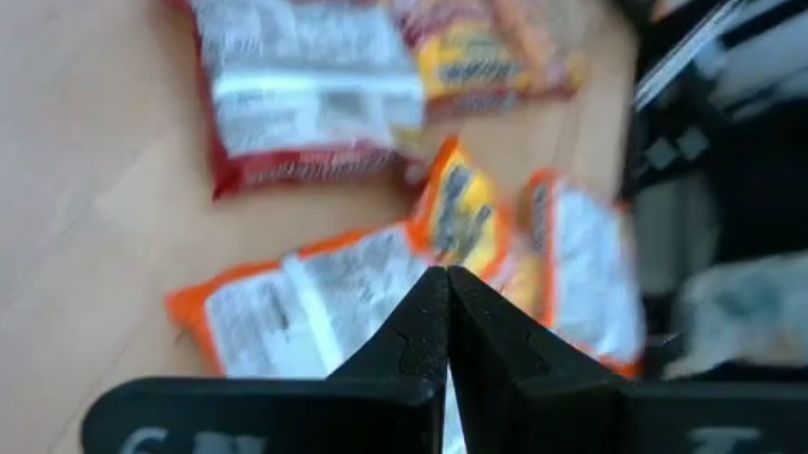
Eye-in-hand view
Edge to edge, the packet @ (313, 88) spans 11.8cm.
